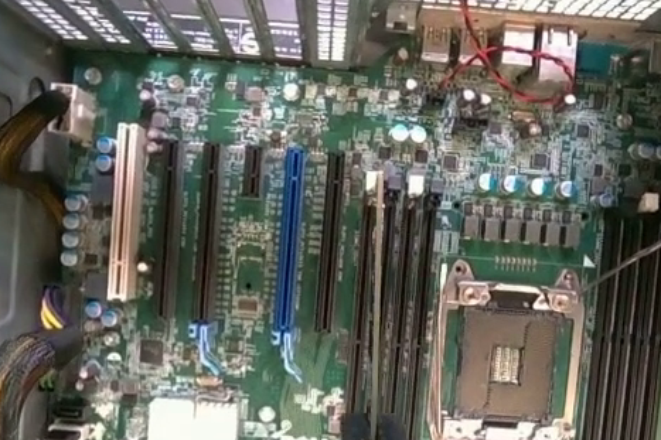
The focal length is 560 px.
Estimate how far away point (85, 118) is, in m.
0.264
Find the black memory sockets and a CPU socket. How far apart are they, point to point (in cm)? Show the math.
Black memory sockets: at (402, 294), depth ≈ 28.2 cm
CPU socket: at (506, 352), depth ≈ 28.6 cm
Offset in the image plane ≈ 6.2 cm
Depth offset = 28.6 - 28.2 = 0.4 cm
Total distance = sqrt(offset in the image plane^2 + depth offset^2) = sqrt(6.2^2 + 0.4^2) = 6.2 cm
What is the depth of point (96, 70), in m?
0.274
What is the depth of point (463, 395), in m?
0.286
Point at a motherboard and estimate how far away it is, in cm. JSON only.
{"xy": [242, 279], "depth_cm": 28.3}
